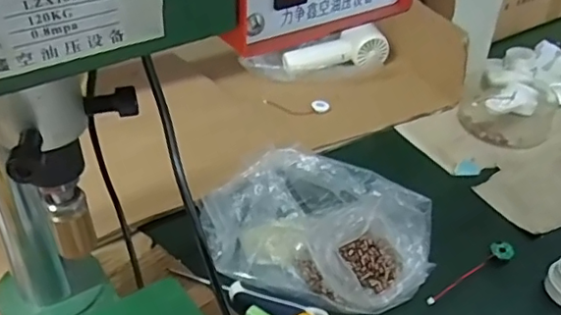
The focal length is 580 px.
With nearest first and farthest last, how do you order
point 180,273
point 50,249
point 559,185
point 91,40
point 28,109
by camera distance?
1. point 91,40
2. point 28,109
3. point 50,249
4. point 180,273
5. point 559,185

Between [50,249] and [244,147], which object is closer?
[50,249]

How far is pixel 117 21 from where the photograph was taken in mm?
167

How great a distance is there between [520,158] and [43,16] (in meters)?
0.63

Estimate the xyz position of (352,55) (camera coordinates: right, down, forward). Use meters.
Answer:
(0.101, -0.143, 0.817)

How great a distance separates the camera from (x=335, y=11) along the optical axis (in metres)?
0.22

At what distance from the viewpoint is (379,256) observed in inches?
21.16

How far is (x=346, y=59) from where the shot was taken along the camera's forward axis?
2.694ft

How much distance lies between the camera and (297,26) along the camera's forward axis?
215 millimetres

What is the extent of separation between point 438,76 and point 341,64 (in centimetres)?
13.8

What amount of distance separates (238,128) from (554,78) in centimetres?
43.7

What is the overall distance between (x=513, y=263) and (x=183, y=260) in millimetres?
314

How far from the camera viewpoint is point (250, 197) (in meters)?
0.57

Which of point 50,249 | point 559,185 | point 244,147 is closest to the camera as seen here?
point 50,249

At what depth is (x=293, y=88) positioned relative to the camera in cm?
78.3

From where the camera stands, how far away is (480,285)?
0.53m

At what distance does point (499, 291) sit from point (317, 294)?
0.17 meters

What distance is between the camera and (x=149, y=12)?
0.17 m

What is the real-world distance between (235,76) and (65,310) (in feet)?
1.41

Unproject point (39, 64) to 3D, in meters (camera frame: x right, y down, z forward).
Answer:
(-0.065, -0.025, 0.160)

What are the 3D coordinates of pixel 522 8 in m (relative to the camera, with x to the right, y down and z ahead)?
(0.387, -0.238, 0.921)

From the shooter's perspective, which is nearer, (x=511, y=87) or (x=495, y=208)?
(x=495, y=208)

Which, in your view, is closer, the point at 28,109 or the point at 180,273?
the point at 28,109
